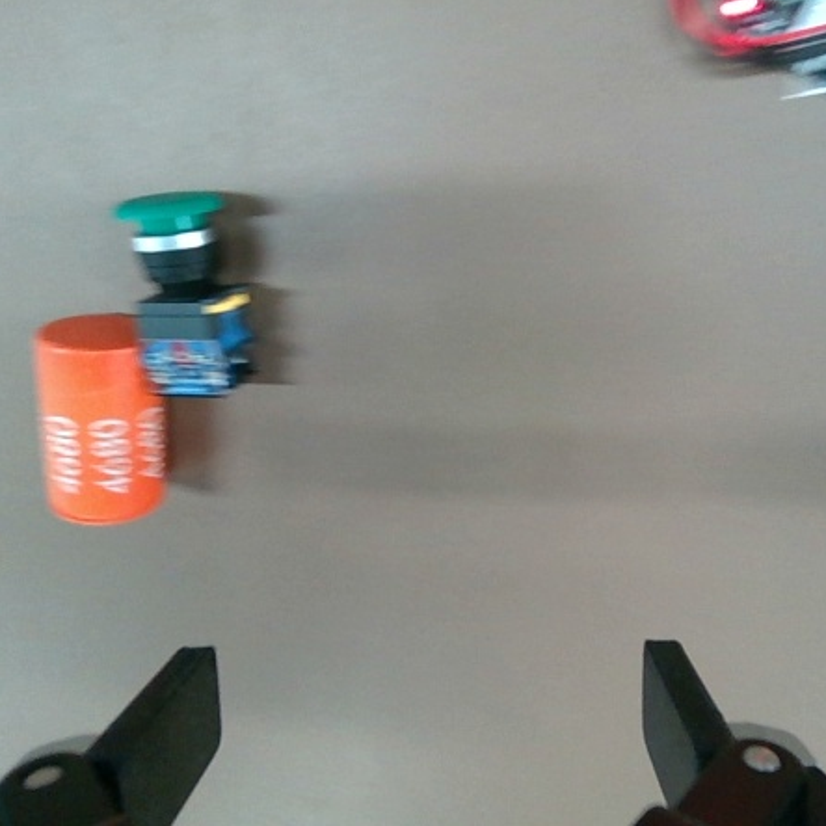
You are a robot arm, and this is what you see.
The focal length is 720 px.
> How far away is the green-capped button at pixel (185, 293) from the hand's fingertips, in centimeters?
about 18.5 centimeters
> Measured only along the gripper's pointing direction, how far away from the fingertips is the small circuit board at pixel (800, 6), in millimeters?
about 64 millimeters
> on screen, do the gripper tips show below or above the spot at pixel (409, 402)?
below
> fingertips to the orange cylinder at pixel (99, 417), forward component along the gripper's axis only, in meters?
about 0.128 meters
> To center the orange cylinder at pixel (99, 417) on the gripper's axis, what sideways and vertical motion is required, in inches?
left 5.6 inches, then up 1.5 inches
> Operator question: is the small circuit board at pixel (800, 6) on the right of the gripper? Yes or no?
yes
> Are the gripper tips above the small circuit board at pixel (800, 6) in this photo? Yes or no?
no
